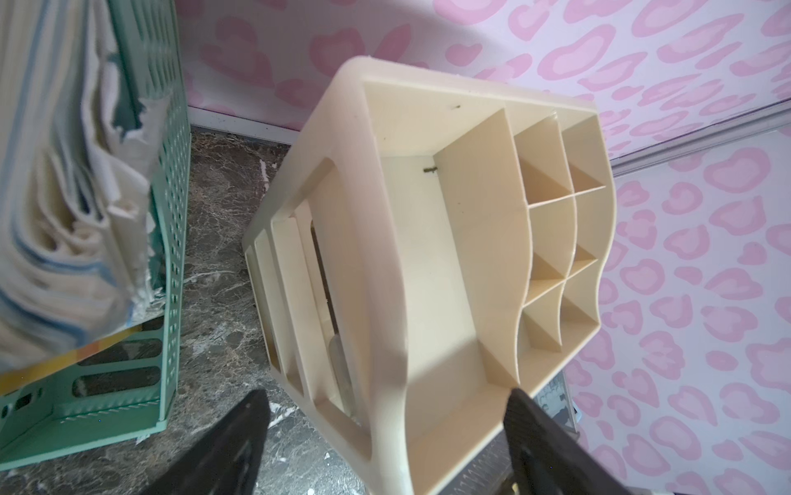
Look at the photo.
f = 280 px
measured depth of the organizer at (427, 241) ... 16.4 cm
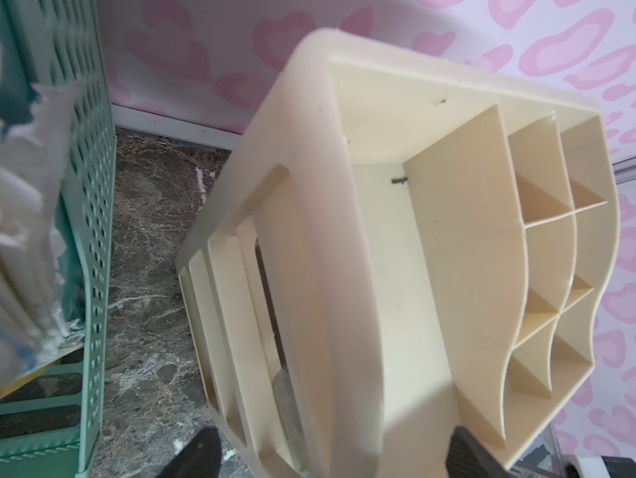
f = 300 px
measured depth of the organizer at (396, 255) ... 15.1 cm
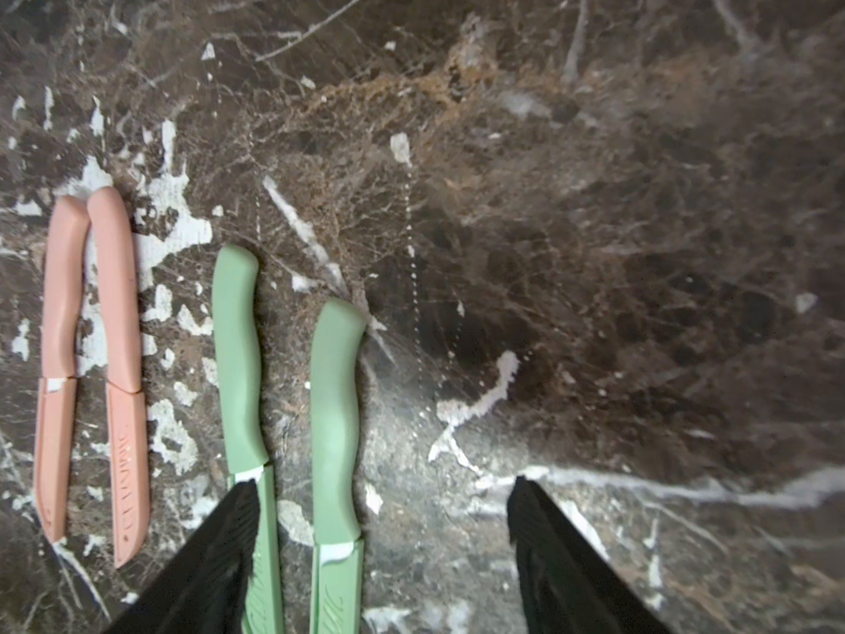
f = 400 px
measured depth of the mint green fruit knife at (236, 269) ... 16.0 cm
